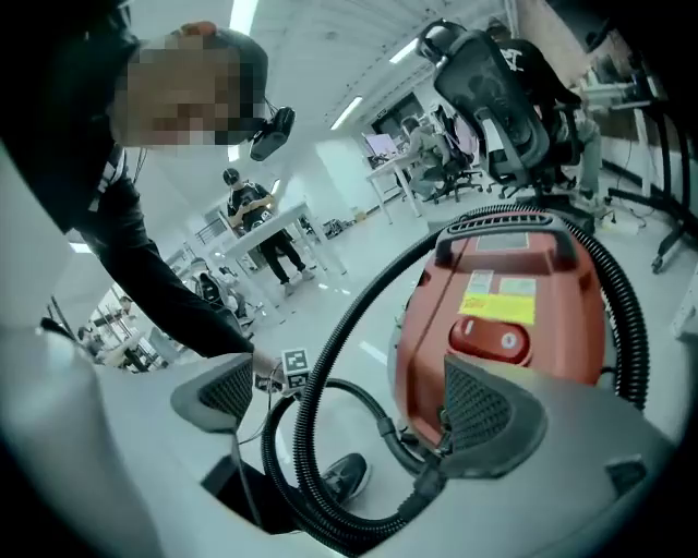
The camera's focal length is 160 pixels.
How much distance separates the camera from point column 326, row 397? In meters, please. That's 0.585 m.
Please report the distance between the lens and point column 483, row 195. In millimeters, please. Depth: 1433 mm.
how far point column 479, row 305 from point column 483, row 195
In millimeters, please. Straight line: 2158 mm.
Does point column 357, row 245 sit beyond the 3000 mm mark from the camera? no
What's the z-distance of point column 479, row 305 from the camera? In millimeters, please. About 119 mm.
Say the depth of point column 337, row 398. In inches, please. Roughly 22.0 in.
